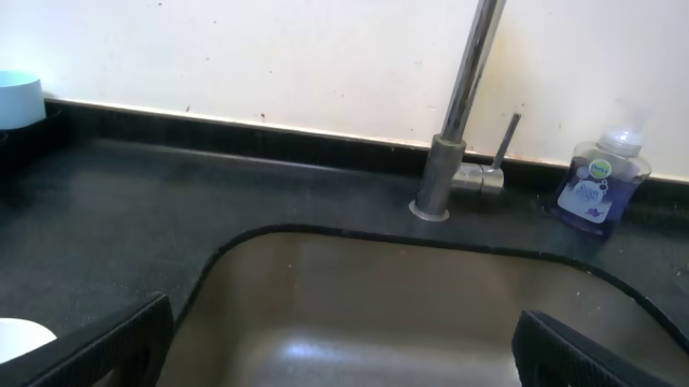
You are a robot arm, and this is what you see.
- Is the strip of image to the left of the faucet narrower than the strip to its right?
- No
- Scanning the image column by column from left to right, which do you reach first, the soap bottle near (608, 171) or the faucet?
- The faucet
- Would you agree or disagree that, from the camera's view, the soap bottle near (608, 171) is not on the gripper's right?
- Disagree
